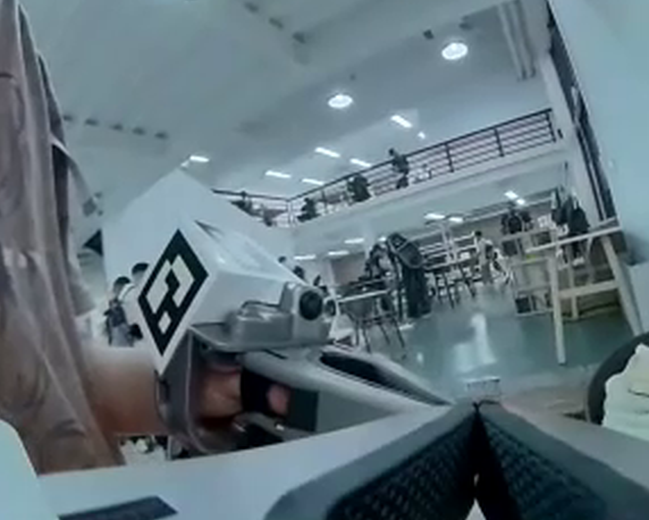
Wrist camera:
1. Which object lies further away from the lens, the spot at pixel <314, 230> or the spot at pixel <250, 42>? Reply in plain English.
It's the spot at pixel <314, 230>.
2. Which object lies further away from the lens, the spot at pixel <250, 284> or the spot at pixel <498, 146>? Reply in plain English.
It's the spot at pixel <498, 146>.
3. Which object lies further away from the lens, the spot at pixel <371, 482> or the spot at pixel <203, 137>? Reply in plain English.
It's the spot at pixel <203, 137>.
4. distance camera the spot at pixel <196, 89>
Reply in plain English.
Roughly 2.80 metres from the viewpoint.
5. How much distance lies between the spot at pixel <314, 230> and the spot at pixel <498, 146>, point to point? Reply in plain English.
Just about 2.77 metres.
6. Measure the spot at pixel <371, 482> to the spot at pixel <250, 284>, straight line. Reply in plain English.
Somewhere around 0.13 metres.
7. If you stretched a string from the spot at pixel <196, 89> straight to the spot at pixel <250, 42>, how long would it be? Reply in plain English.
About 0.84 metres.
